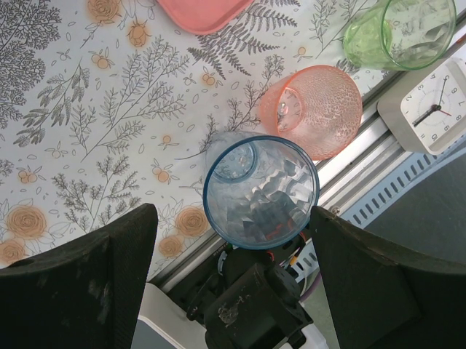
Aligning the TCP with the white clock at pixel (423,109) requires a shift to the right.
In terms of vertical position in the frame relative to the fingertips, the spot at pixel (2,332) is further down.
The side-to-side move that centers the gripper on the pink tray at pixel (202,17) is 3 centimetres to the left.
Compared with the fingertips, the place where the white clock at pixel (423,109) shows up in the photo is higher.
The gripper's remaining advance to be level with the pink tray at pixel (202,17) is 22 centimetres.
